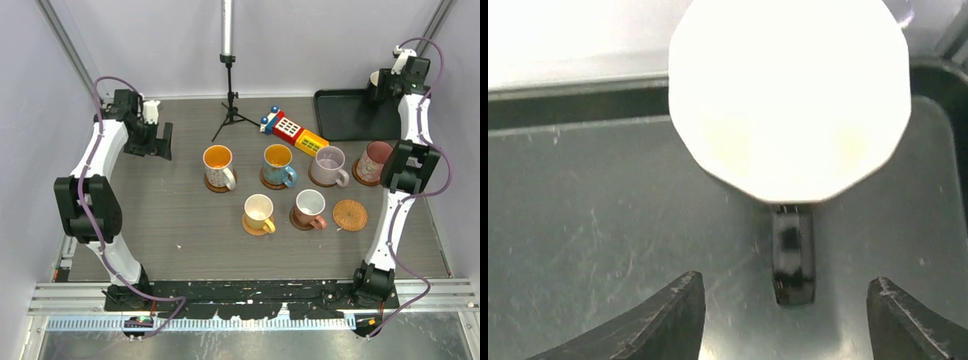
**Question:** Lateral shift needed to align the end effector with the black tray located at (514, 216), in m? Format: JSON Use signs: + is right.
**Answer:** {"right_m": -0.157}

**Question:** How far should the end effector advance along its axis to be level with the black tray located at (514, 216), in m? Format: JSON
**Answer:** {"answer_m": 0.089}

